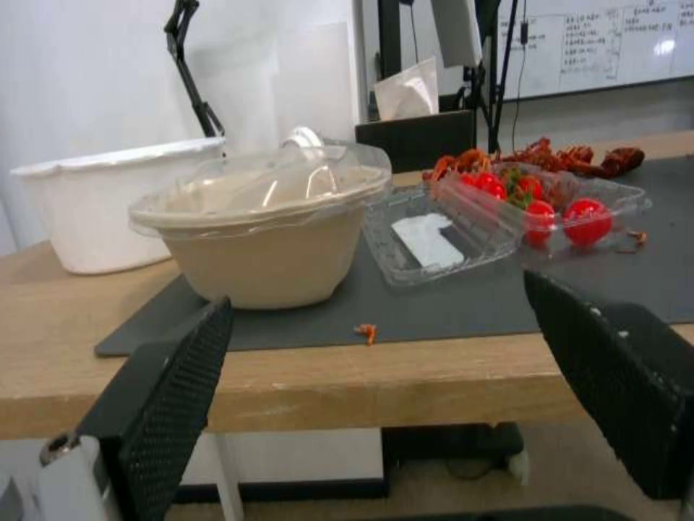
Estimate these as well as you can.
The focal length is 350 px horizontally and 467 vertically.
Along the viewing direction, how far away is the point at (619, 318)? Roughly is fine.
Around 3 inches.
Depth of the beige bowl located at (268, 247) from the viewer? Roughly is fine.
Around 8 inches.
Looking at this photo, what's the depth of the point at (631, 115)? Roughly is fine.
Around 97 inches.
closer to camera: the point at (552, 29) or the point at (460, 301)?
The point at (460, 301).
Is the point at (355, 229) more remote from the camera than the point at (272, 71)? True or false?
False.
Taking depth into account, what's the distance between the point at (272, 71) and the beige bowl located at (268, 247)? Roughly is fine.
Around 26 inches.
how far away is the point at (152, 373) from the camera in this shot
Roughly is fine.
Around 3 inches.
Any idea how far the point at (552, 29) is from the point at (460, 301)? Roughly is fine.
Around 102 inches.
